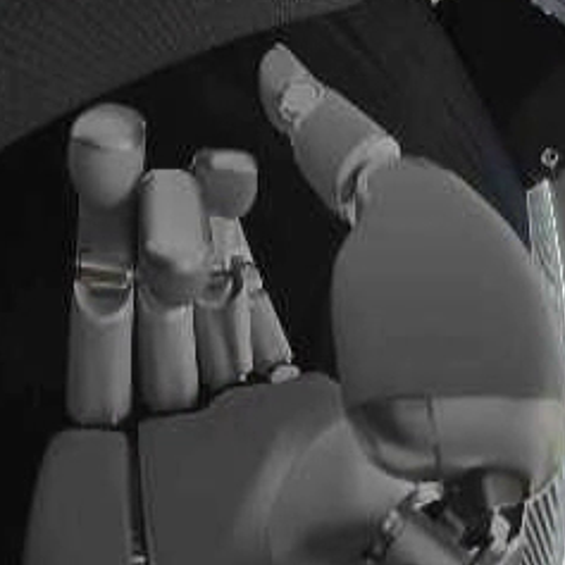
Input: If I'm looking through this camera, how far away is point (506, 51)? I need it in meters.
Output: about 2.065 meters
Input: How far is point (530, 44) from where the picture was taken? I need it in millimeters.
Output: about 1884 millimeters
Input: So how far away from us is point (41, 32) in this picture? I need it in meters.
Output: about 0.135 meters
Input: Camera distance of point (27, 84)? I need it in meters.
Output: about 0.158 meters
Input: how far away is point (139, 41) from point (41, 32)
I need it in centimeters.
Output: about 10.0 centimeters
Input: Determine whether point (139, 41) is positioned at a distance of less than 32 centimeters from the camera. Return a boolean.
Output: true
